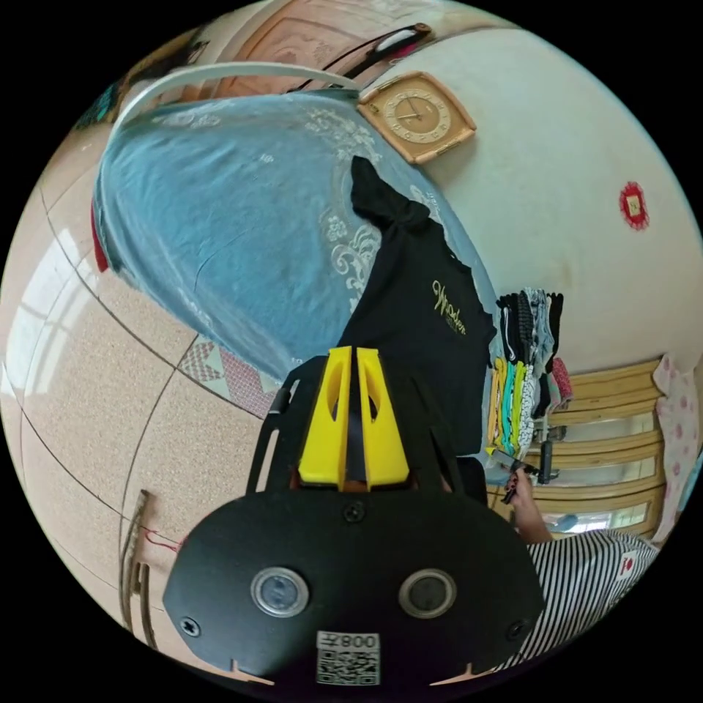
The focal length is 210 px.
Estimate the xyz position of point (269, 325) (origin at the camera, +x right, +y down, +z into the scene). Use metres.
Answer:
(-0.130, -0.049, 0.294)

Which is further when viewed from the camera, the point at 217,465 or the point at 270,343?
the point at 217,465

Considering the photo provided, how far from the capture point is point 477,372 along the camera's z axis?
0.765 metres

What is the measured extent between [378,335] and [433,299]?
0.951 ft

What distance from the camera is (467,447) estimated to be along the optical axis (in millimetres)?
642

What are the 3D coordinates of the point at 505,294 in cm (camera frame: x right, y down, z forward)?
(112.0, -47.8, 126.3)

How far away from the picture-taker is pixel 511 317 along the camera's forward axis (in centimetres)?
111.8

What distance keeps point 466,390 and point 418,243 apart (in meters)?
0.517

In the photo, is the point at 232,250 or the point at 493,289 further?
the point at 493,289

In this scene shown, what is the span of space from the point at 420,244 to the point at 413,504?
0.691 meters

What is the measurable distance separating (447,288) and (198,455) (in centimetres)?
120.1

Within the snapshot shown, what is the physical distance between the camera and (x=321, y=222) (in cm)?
34.0

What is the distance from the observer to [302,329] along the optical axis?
31.4 centimetres

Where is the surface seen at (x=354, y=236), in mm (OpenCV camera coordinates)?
(-4, -257, 396)

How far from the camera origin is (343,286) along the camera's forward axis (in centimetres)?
35.9

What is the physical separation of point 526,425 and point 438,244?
0.879 meters

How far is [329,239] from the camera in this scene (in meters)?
0.349

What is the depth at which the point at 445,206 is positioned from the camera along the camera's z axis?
0.880 metres

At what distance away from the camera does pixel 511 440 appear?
73.1cm

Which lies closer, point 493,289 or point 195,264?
point 195,264

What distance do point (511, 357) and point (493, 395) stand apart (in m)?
0.358

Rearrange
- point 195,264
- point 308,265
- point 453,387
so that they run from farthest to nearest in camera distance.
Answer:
1. point 453,387
2. point 308,265
3. point 195,264

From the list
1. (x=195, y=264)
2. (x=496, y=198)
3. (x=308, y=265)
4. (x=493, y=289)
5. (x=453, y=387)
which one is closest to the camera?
(x=195, y=264)
